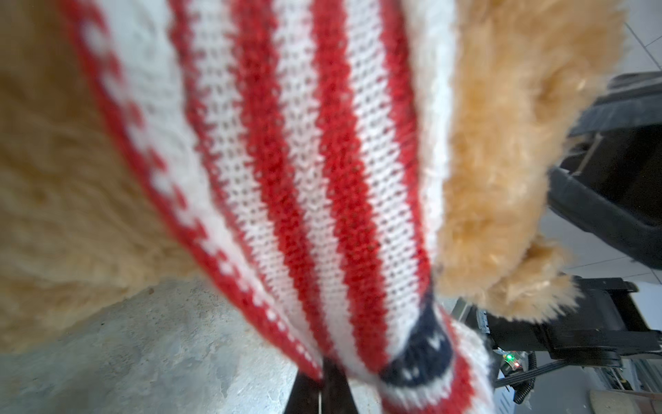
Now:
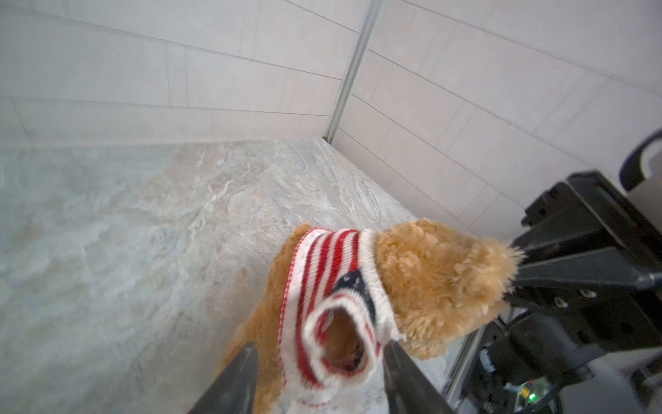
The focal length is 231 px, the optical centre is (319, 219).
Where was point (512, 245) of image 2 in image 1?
moved
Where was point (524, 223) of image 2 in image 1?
moved
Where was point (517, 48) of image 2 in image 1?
out of view
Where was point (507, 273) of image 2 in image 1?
moved
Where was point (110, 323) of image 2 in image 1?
out of view
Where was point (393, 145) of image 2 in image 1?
hidden
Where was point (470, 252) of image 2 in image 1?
moved
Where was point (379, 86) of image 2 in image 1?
out of view
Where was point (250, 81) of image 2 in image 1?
out of view
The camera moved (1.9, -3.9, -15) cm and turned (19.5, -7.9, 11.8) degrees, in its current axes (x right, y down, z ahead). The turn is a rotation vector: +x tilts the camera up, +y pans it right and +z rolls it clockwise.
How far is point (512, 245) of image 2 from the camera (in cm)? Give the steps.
In image 1: it moved, so can't triangulate
Depth ≈ 16.5 cm
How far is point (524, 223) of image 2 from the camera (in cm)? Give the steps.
In image 1: it moved, so can't triangulate
Depth ≈ 17.6 cm
